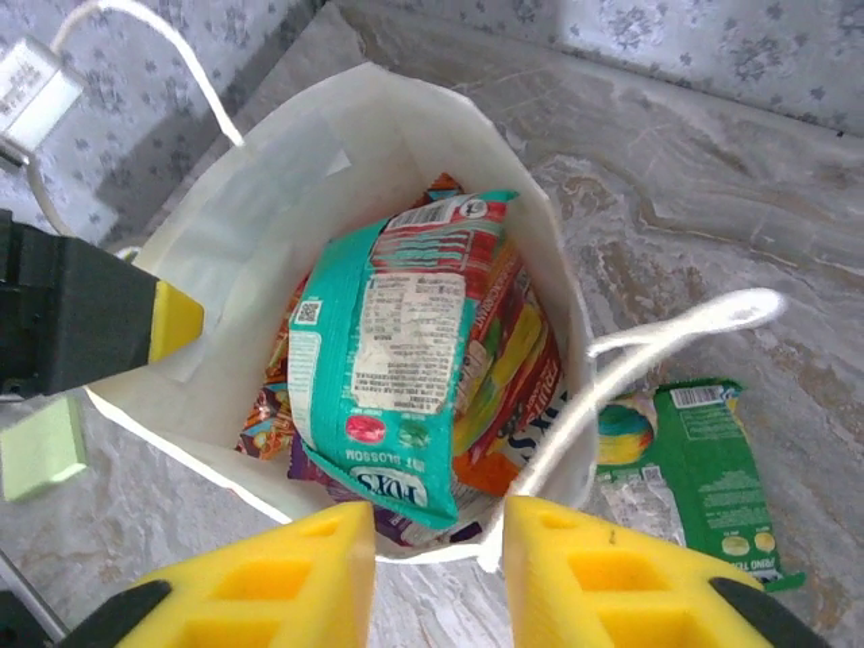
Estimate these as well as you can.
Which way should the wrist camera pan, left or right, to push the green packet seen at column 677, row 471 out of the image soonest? Left.
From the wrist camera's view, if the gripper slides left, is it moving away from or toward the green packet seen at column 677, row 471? Away from.
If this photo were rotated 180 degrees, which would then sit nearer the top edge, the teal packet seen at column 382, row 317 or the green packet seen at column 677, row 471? The green packet.
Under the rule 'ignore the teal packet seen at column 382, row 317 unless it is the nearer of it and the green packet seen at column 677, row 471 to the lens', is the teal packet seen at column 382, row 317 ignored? No.
